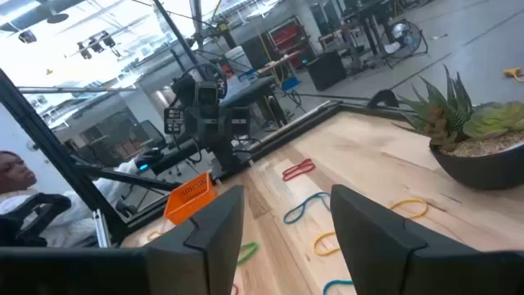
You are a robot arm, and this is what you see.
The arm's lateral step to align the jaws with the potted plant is 209 millimeters right.
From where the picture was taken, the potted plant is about 273 millimeters away.
